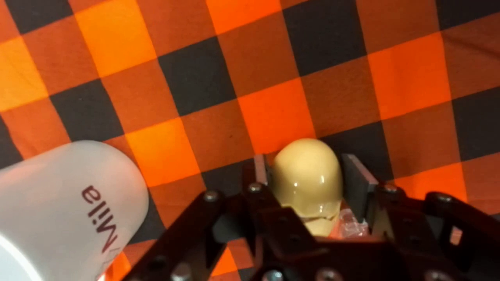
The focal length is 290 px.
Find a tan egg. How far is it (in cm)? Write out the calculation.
Position in the image: (306, 167)
Edge pixels: (307, 138), (307, 218)
Apparent size = 218 - 138 = 80 px
Physical size: about 4.4 cm
Depth = focal length * physical size / apparent size = 290 * 4.4 / 80 = 15.9 cm
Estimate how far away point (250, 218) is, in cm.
11.8
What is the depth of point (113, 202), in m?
0.166
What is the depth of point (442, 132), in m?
0.177
